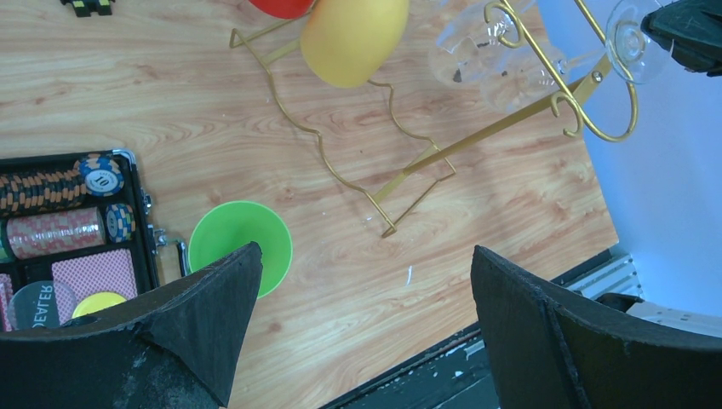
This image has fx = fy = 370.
To set a sponge in the same half of the image as the green cup, should the robot put it in the left or right half?
a: left b: right
a
Hooking the green cup and towing it rightward across the picture would take it which way, away from the centre or toward the centre?
a: toward the centre b: away from the centre
a
Would turning the camera left reduce the error in centring the gold rack near x=575, y=93?
a: yes b: no
b
